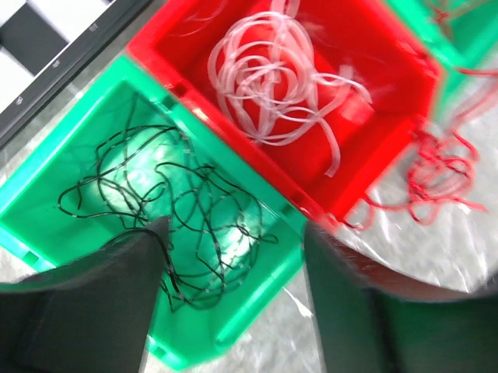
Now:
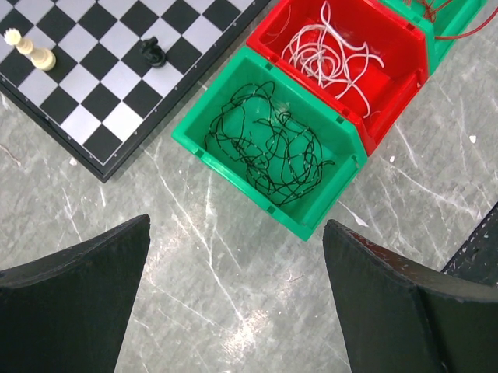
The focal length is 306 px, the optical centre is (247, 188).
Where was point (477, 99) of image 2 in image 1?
[481, 153]
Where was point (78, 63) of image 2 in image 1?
out of view
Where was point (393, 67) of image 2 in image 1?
[381, 101]
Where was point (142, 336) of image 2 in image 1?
out of view
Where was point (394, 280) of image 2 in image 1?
on the gripper
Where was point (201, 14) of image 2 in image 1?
out of view
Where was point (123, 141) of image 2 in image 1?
out of view
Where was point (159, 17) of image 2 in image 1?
out of view
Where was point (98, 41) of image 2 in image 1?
out of view
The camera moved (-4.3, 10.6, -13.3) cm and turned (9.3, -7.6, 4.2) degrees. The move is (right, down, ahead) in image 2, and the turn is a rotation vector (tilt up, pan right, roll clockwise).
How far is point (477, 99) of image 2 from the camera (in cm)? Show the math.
Same point in image 1: (481, 153)
Lens distortion: small
Without the rotation = (481, 153) rotated by (-9.3, 7.6, -4.2) degrees = (548, 181)
Shift in y = 181 - 99 = 82 px
Pixels from centre = 181 - 188 = -7 px
Depth = (focal length * move down - pixels from centre * move ahead) / shift = (306 * 10.6 - (-7) * (-13.3)) / 82 = (3243.6 - 93.1) / 82 = 3150.5 / 82 = 38.4 cm
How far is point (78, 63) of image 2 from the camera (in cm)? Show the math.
Same point in image 1: out of view, so can't triangulate
Depth: about 36.2 cm
